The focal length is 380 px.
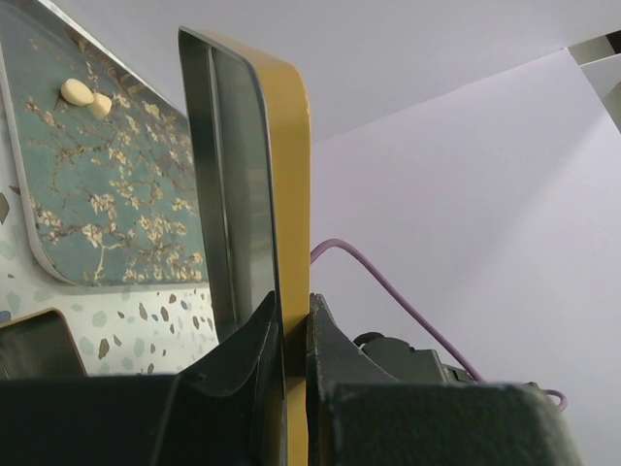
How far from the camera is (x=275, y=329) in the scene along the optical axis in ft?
0.356

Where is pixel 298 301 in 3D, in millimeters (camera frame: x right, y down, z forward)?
(-5, 18, 105)

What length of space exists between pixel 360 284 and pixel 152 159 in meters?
0.625

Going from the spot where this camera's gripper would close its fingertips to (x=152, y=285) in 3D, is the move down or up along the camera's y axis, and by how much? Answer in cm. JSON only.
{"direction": "down", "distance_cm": 3.5}

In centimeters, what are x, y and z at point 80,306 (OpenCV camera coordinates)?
(-21.2, 6.3, 33.6)

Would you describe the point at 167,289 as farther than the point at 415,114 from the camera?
No

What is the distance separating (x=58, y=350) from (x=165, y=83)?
49.2cm

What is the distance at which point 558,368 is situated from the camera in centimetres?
86.6

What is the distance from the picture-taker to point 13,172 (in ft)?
1.025

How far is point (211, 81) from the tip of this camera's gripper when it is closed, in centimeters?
10.3

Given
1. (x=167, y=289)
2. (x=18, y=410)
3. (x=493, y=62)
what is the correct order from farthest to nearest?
(x=493, y=62), (x=167, y=289), (x=18, y=410)

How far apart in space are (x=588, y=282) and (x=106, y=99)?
1.016m

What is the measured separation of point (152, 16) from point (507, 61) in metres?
0.813

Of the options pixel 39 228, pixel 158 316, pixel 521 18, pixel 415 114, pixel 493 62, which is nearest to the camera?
pixel 39 228

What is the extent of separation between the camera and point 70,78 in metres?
0.416

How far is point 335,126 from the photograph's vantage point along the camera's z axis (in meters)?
0.984

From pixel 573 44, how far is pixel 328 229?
771 mm

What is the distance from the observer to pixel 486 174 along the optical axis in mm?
959

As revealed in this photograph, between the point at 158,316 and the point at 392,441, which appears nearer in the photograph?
the point at 392,441

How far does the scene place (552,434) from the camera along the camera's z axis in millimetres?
30

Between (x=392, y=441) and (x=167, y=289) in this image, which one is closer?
(x=392, y=441)

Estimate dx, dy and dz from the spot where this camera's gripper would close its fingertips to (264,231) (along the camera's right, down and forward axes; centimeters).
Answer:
(-1.3, -2.6, 0.4)

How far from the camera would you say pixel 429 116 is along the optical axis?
101.3 cm

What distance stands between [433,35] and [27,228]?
0.732 m

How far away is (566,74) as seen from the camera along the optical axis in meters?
0.942

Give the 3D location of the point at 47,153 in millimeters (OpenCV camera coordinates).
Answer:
(-252, -77, 349)

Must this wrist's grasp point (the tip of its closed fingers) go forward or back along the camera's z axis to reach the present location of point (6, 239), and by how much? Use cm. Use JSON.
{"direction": "forward", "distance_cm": 14.1}
